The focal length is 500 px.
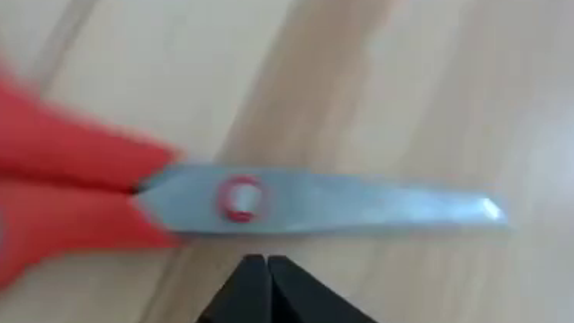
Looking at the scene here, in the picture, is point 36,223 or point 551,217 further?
point 551,217

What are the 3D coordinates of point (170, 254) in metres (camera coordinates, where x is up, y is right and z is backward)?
(-0.021, -0.026, -0.108)

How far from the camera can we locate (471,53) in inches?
5.74

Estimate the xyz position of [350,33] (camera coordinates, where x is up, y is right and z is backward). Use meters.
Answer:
(0.032, 0.015, -0.132)

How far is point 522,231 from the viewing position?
14.8 centimetres

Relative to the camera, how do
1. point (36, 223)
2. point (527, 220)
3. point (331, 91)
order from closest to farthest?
1. point (36, 223)
2. point (331, 91)
3. point (527, 220)

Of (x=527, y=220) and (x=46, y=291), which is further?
(x=527, y=220)

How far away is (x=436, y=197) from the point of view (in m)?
0.14

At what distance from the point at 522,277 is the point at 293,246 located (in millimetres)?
70

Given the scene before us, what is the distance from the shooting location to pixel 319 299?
0.272ft

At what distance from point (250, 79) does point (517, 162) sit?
0.08 metres

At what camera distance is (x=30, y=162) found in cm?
9.4

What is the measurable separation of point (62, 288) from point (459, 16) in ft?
0.41

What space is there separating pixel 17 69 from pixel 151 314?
0.06 metres

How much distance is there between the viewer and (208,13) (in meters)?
0.12

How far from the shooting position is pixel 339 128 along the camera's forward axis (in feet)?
0.42

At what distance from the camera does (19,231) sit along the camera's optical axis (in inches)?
3.58

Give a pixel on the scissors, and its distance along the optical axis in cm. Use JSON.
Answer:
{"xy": [28, 188], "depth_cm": 9.4}
